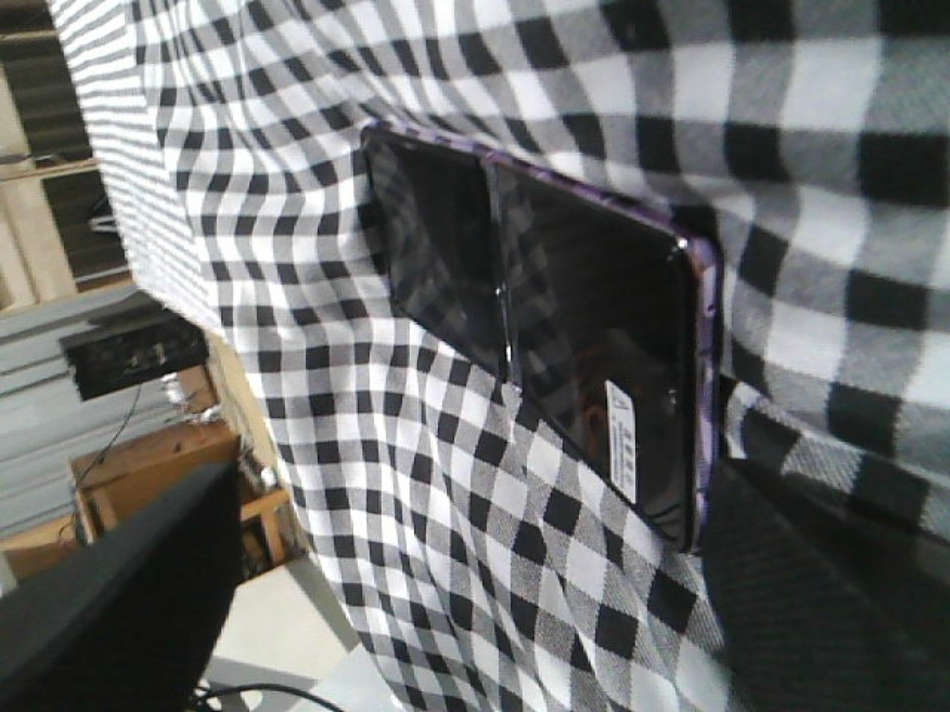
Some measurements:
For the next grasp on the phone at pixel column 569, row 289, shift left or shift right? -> Right.
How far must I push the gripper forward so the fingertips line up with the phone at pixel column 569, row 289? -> 7.0 centimeters.
